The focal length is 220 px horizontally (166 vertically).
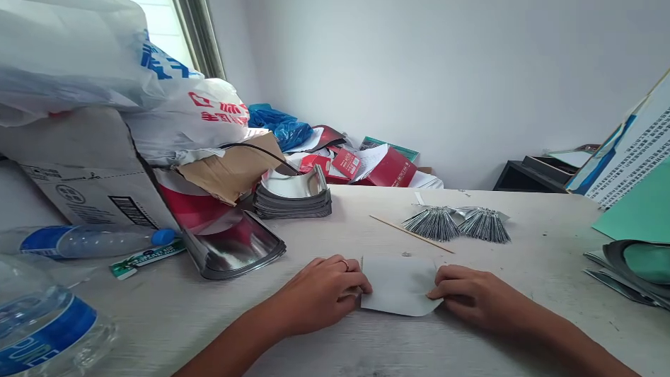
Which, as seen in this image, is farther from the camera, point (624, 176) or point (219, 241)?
point (624, 176)

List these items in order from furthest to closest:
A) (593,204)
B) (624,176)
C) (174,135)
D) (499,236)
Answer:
(593,204) → (624,176) → (499,236) → (174,135)

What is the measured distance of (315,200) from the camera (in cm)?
47.0

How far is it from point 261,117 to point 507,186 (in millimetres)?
1412

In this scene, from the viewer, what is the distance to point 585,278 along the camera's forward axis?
0.334 m

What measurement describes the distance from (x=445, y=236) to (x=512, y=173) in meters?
1.075

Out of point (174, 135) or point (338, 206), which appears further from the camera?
point (338, 206)

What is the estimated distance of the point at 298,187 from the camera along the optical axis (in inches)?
17.92

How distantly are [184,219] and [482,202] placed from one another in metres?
0.647

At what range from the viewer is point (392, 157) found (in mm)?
1008

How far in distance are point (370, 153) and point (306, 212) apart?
741 mm

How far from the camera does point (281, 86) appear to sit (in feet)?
3.440

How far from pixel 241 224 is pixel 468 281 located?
381 millimetres

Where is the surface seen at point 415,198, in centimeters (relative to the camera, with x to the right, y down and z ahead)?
(21.0, 3.5, 56.4)

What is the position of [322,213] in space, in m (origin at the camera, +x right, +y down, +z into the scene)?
(-0.024, 0.068, 0.500)

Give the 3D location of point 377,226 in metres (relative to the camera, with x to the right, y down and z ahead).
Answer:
(0.092, 0.103, 0.470)

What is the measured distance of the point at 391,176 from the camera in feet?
3.276

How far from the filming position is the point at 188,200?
0.417m

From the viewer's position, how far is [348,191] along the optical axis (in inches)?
24.54

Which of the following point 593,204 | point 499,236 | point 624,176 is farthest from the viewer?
point 593,204

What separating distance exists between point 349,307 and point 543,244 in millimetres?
415

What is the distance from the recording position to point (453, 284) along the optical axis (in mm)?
276

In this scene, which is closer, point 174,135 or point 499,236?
point 174,135
